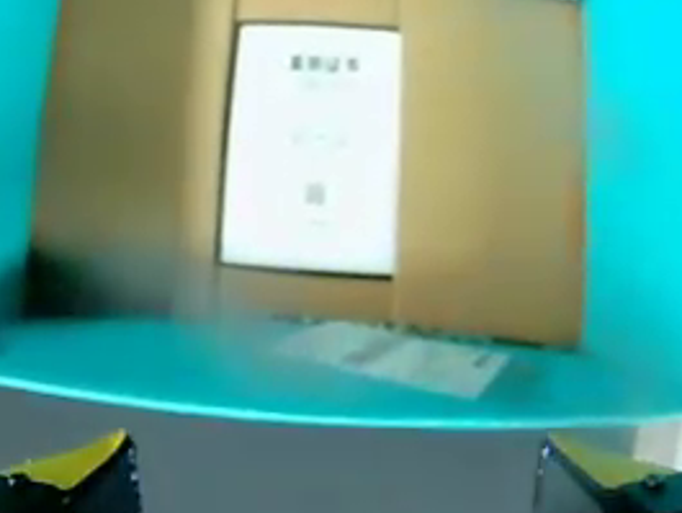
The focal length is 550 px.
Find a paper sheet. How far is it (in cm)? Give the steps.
Position in the image: (310, 145)
Edge pixels: (307, 272), (320, 28)
Size in pixels = sqrt((320 - 307)^2 + (272 - 28)^2) = 244 px
True size: about 16.3 cm
Distance from the camera = focal length * true size / size in pixels = 550 * 16.3 / 244 = 36.7 cm
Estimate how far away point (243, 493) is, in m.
0.348
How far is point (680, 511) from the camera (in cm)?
6.4
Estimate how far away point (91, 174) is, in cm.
34.1
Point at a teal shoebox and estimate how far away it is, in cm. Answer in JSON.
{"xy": [289, 369], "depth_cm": 24.3}
